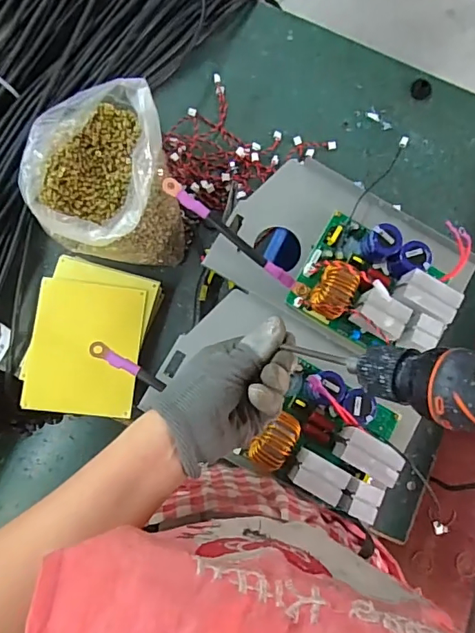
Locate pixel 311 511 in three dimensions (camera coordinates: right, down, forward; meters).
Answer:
(0.064, 0.168, 0.417)

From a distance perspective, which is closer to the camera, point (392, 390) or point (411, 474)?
point (392, 390)

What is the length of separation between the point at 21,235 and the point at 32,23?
0.893ft

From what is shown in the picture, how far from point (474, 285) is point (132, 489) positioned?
0.530 meters

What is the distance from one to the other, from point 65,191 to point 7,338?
0.647ft

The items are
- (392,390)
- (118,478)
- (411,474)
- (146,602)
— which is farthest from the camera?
(411,474)

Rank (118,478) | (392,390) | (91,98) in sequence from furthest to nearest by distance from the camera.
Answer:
(91,98), (118,478), (392,390)

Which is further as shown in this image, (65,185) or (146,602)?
(65,185)

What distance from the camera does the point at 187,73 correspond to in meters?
0.648

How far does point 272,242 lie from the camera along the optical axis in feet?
1.831

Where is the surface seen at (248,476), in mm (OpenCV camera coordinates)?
(11, 154, 466)

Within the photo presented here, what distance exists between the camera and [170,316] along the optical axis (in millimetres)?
616

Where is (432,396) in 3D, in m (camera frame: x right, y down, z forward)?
(0.098, 0.040, 0.242)

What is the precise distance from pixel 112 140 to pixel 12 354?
10.99 inches

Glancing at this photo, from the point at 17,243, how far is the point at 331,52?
49.3 centimetres

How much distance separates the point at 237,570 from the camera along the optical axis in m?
0.219

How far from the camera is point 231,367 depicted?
0.355 meters

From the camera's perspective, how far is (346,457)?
44.9 centimetres

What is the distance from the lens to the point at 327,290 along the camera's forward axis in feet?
1.600

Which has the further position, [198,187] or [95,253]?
[198,187]

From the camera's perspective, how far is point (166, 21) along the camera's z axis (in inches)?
24.84

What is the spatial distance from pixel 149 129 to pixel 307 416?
13.28 inches

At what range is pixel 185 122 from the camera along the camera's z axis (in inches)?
25.10
